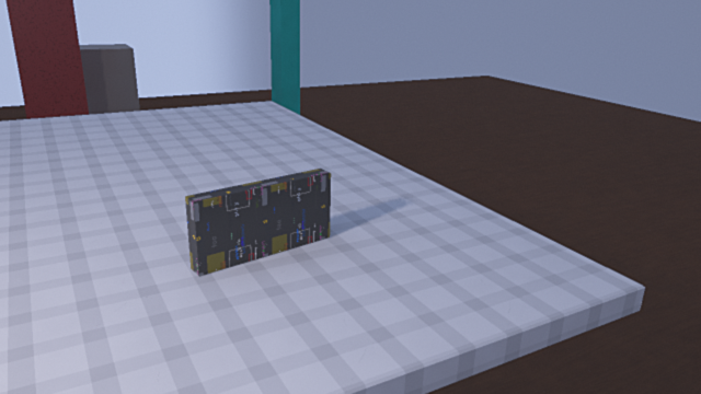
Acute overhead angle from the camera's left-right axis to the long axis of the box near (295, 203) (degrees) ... 38
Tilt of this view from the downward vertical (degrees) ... 69
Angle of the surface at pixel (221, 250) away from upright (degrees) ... 0
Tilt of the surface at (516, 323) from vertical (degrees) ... 89
